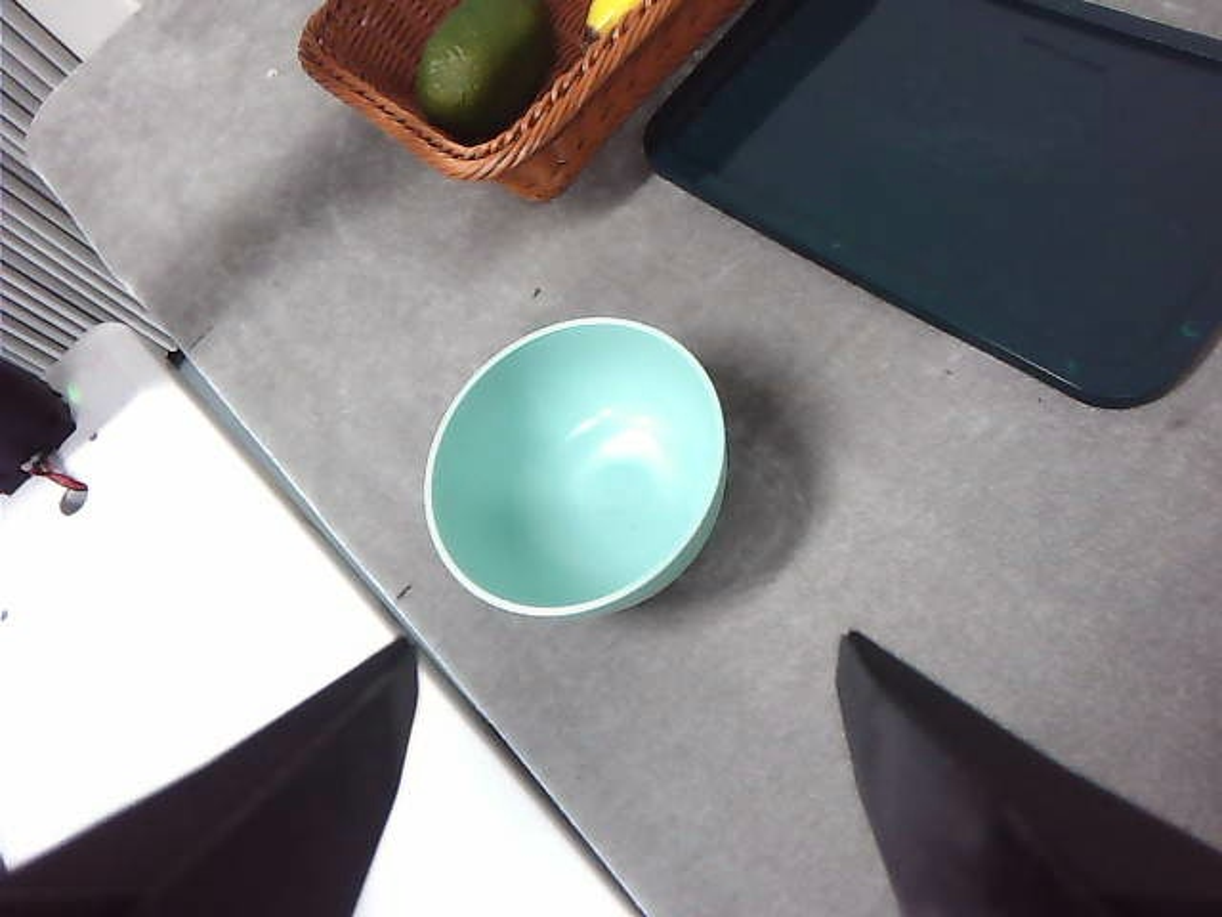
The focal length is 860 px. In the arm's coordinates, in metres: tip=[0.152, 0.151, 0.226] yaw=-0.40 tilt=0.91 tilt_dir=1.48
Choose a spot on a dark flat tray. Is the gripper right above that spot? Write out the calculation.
Dark flat tray: at (953, 170)
Where the gripper would land: (839, 806)
Offset right in the picture ~ 0.076 m
Offset up in the picture ~ 0.251 m
Picture right, in the arm's axes = (cos(yaw), sin(yaw)) = (cos(-0.40), sin(-0.40)) = (0.921, -0.389)
Picture up, in the arm's axes = (-sin(yaw), cos(yaw)) = (0.389, 0.921)
Move = offset right * picture right + offset up * picture up = 0.076 * (0.921, -0.389) + 0.251 * (0.389, 0.921) = (0.168, 0.202) m
Target = tip + move = (0.152, 0.151) + (0.168, 0.202) = (0.320, 0.353) m
Distance to move = sqrt(0.168**2 + 0.202**2) = 0.263 m
Lined up (within 0.02 m)? 0.263 >= 0.02, so no
